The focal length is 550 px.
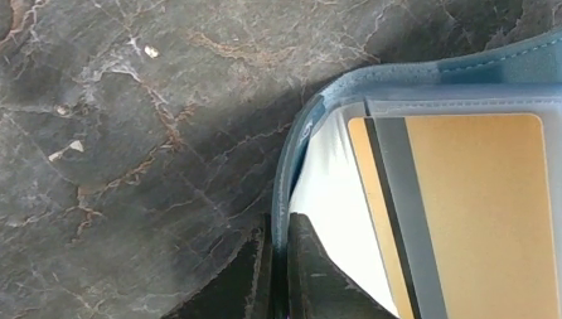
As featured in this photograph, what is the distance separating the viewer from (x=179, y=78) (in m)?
0.15

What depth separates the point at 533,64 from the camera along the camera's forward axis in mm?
144

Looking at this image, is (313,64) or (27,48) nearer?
(27,48)

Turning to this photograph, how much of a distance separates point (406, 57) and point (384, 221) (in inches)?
2.08

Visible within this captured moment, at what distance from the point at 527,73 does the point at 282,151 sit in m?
0.07

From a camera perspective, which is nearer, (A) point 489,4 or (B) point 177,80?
(B) point 177,80

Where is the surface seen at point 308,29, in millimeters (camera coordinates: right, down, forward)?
(8, -38, 158)

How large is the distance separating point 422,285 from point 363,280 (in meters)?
0.02

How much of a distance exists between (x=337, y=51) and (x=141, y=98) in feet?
0.19

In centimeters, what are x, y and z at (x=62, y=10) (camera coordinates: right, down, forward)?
(-5.3, -3.6, 13.2)

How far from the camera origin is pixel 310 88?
0.538 feet

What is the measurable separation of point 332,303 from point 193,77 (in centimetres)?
8.4

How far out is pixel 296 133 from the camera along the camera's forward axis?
0.16 meters

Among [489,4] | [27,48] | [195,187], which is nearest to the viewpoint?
[27,48]

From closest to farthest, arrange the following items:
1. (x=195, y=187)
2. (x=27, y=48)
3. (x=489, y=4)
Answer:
(x=27, y=48), (x=195, y=187), (x=489, y=4)

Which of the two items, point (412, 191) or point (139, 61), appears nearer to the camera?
point (139, 61)

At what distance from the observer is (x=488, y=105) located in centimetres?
13.8

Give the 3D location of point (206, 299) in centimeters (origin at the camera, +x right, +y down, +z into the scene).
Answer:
(-1.2, 2.3, 8.8)

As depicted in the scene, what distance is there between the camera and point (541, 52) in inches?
5.69

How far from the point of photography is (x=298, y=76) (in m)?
0.16

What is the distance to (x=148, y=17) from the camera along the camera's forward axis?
14.0cm

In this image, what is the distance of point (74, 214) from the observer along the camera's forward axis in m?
0.15

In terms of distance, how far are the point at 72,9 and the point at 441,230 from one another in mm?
119
